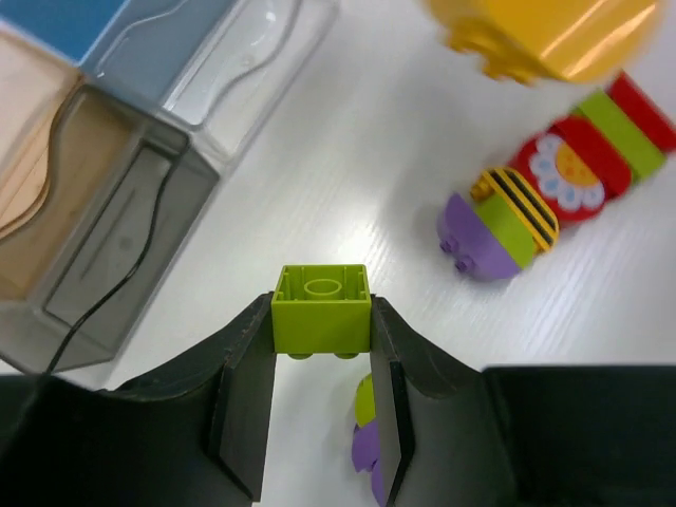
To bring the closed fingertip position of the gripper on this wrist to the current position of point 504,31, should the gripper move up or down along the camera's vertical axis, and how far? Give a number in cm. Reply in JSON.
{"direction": "up", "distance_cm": 7.8}

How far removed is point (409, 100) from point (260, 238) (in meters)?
0.146

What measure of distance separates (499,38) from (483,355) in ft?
0.678

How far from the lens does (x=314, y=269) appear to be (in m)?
0.154

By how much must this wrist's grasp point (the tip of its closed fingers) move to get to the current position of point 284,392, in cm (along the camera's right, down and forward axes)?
(-3.1, 7.3, 12.5)

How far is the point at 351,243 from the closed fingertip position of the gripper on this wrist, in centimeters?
14.1

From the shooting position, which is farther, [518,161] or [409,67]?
[409,67]

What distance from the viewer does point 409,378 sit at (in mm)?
74

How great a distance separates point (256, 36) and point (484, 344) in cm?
28.1

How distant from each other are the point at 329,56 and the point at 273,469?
0.958 feet

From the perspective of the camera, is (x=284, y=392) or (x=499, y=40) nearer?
(x=499, y=40)

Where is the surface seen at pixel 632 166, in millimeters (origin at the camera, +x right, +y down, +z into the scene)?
(179, -54, 253)

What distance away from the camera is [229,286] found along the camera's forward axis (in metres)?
0.287

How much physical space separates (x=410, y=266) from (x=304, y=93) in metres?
0.149

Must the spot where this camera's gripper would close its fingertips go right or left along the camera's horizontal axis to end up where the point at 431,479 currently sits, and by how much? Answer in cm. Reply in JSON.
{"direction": "right", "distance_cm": 2.0}

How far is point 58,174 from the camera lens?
10.24 inches

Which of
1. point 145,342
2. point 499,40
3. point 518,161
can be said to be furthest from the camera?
point 145,342

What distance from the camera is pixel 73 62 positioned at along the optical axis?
0.240 meters

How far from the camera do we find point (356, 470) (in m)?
0.238

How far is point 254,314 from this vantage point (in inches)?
4.89

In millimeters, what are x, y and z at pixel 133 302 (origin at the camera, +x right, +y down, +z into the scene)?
(-144, 34, 285)

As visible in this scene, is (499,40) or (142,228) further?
(142,228)

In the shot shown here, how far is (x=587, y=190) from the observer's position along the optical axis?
252 mm

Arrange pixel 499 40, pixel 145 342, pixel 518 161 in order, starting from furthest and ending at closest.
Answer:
pixel 145 342
pixel 518 161
pixel 499 40

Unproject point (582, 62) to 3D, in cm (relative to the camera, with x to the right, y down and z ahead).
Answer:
(6.6, -5.2, 11.2)

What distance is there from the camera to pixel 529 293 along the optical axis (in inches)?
10.79

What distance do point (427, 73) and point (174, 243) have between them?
0.220 metres
